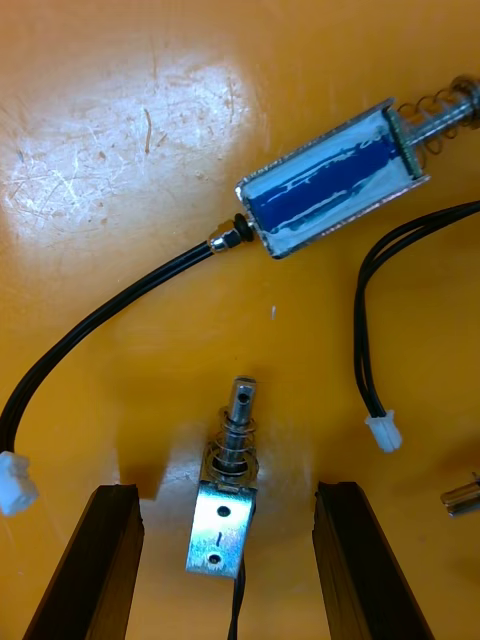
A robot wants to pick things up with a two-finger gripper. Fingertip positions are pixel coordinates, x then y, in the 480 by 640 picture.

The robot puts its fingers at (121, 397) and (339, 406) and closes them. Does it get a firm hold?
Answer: No

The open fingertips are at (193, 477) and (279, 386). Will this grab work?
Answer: No

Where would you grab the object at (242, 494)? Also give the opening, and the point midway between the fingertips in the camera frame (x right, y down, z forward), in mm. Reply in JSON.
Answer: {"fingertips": [[161, 447], [300, 469]], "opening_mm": 36, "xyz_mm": [0, 38, 100]}

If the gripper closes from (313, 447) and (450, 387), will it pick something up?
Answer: Yes

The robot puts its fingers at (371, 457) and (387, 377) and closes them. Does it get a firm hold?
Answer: No

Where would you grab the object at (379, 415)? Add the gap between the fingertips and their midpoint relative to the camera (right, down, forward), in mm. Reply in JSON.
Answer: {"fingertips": [[322, 435], [433, 389]], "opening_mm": 28, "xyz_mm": [35, 25, 95]}

